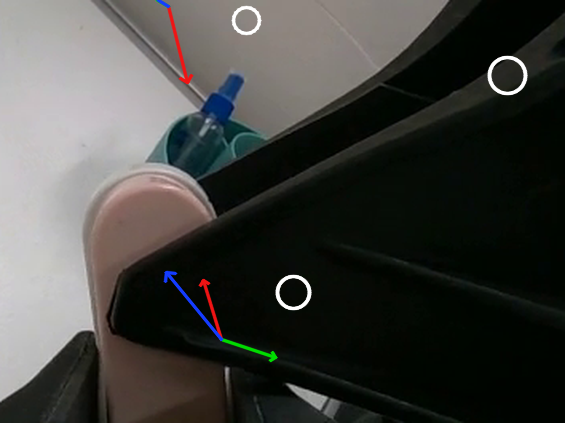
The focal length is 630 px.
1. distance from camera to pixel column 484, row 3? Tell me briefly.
Close to 14.3 cm.
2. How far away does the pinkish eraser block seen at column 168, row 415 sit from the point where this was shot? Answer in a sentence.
I'd say 11.4 cm.
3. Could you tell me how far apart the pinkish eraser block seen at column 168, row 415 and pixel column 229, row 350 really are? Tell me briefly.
Somewhere around 2.2 cm.
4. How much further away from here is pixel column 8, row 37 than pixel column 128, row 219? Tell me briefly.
Around 45.6 cm deeper.
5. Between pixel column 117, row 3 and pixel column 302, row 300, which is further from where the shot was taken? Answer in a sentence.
Pixel column 117, row 3 is the farther one.
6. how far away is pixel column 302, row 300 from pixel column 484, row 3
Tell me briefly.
Approximately 8.0 cm.
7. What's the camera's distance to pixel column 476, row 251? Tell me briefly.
About 10.1 cm.
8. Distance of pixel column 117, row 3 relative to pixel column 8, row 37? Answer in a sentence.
That's roughly 21.7 cm.
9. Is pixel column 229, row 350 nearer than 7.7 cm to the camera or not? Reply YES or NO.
NO
